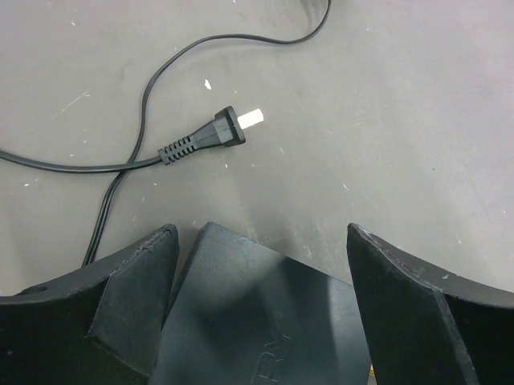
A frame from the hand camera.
Along the gripper's pointing direction, the plug at x=223, y=130 lies ahead of the fingertips by 0.043 meters.
To line the gripper up with the plug at x=223, y=130, it needs to move 0.020 meters left.
